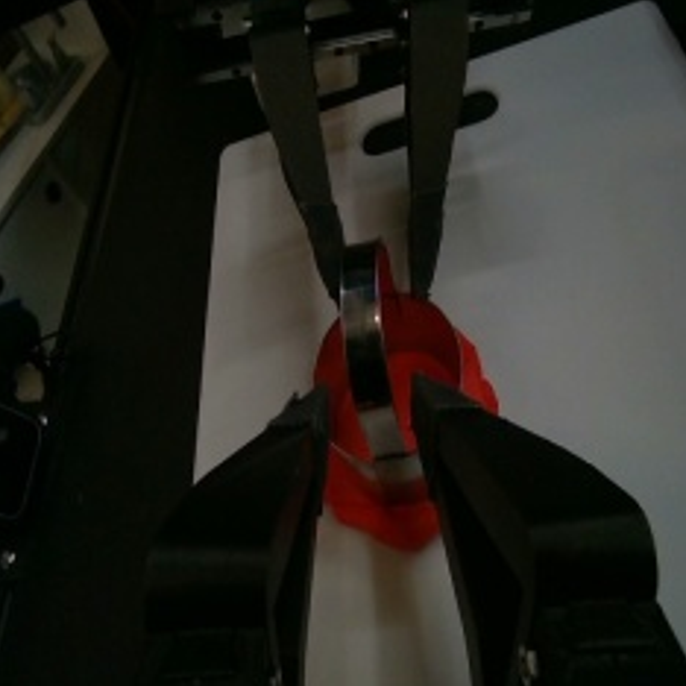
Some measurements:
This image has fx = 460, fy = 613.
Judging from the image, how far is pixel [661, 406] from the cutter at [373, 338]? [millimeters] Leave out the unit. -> 123
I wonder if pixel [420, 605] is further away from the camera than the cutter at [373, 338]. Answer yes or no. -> Yes.
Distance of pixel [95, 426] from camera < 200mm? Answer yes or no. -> No.
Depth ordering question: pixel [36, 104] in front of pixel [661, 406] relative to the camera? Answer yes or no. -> No.
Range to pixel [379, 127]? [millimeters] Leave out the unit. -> 287
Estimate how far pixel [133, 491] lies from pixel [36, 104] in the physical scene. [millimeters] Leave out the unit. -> 1110
